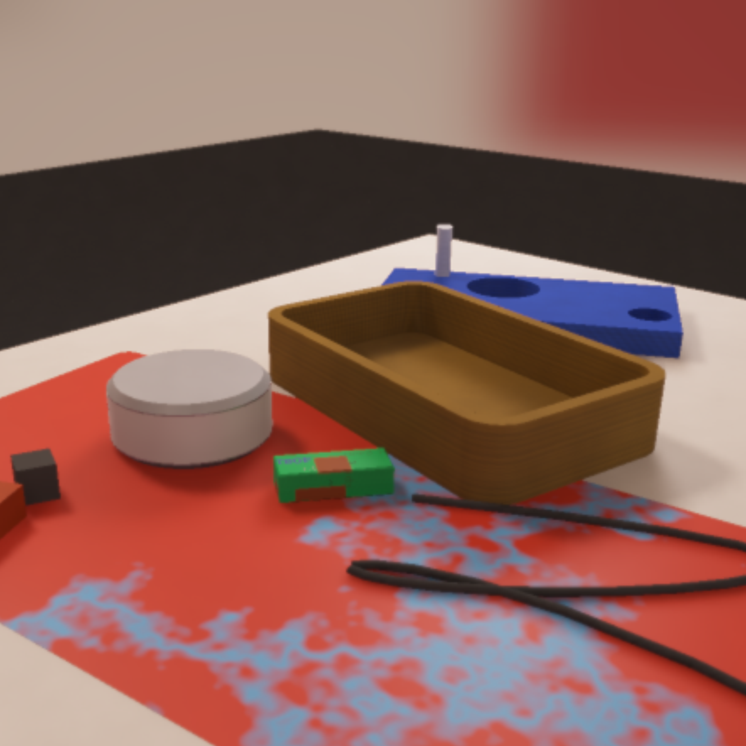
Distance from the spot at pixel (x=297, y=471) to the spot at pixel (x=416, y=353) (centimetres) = 18.8 cm
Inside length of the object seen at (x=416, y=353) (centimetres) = 19.2 cm
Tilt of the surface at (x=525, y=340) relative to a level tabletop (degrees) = 90°
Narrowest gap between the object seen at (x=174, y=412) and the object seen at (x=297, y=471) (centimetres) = 2.8 cm
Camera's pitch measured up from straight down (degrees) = 69°
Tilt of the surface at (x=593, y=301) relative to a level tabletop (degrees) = 0°
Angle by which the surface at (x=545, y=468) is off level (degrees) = 90°
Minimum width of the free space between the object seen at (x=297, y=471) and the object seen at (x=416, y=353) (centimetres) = 1.5 cm
